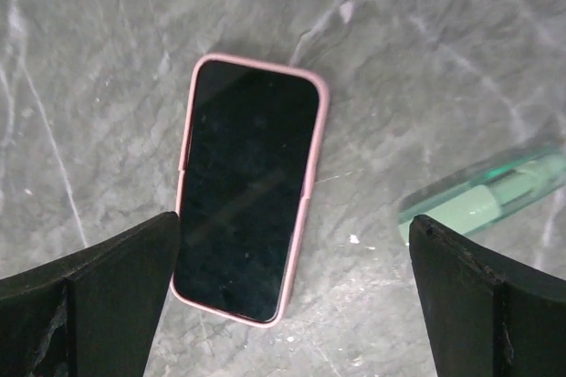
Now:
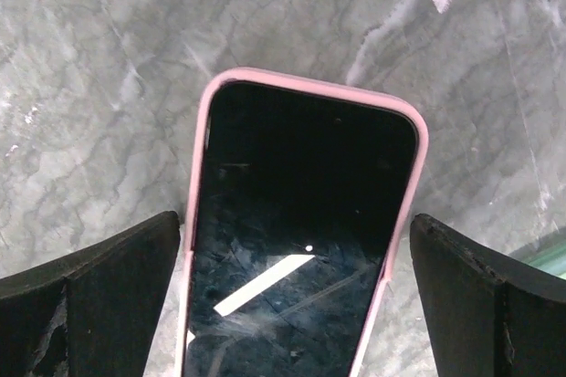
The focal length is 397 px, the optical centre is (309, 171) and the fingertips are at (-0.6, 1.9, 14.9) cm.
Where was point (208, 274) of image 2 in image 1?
[193, 189]
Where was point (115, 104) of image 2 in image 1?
[155, 76]
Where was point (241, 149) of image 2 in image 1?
[215, 103]
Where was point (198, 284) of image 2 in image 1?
[186, 196]
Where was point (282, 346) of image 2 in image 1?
[239, 249]
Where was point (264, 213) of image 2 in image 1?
[233, 147]
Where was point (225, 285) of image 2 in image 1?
[206, 198]
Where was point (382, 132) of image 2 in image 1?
[297, 91]
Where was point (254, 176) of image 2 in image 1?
[223, 121]
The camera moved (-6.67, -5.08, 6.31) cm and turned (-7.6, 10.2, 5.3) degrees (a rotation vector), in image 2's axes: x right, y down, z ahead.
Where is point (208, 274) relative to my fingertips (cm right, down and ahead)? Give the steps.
Same point in image 1: (193, 189)
Lens distortion: small
Corrected for the turn = (193, 189) rotated by (7.6, -10.2, -5.3) degrees = (111, 150)
Disparity in y = 150 - 274 = -124 px
Pixels from centre = 150 - 171 = -21 px
Depth = (focal length * move down - pixels from centre * move ahead) / disparity = (397 * (-5.08) - (-21) * 6.31) / (-124) = (-2016.76 - (-132.51)) / (-124) = -1884.25 / (-124) = 15.2 cm
Right of the camera = (x - centre x) * depth / focal length = (208 - 309) * 15.2 / 397 = -3.9 cm
Down from the camera = (y - centre y) * depth / focal length = (274 - 171) * 15.2 / 397 = 3.9 cm
From the fingertips = (right, down, depth) - fingertips = (-3.9, 3.9, 15.2) - (-0.6, 1.9, 14.9) = (-3.3, 2.0, 0.3) cm
Between the fingers? maybe
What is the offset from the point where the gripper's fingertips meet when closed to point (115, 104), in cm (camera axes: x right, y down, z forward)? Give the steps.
Same point in image 1: (155, 76)
Lens distortion: small
Corrected for the turn = (155, 76) rotated by (7.6, -10.2, -5.3) degrees = (45, 26)
Disparity in y = 26 - 104 = -78 px
Pixels from centre = 26 - 171 = -145 px
Depth = (focal length * move down - pixels from centre * move ahead) / disparity = (397 * (-5.08) - (-145) * 6.31) / (-78) = (-2016.76 - (-914.95)) / (-78) = -1101.81 / (-78) = 14.1 cm
Right of the camera = (x - centre x) * depth / focal length = (115 - 309) * 14.1 / 397 = -6.9 cm
Down from the camera = (y - centre y) * depth / focal length = (104 - 171) * 14.1 / 397 = -2.4 cm
From the fingertips = (right, down, depth) - fingertips = (-6.9, -2.4, 14.1) - (-0.6, 1.9, 14.9) = (-6.3, -4.3, -0.8) cm
Between the fingers? no
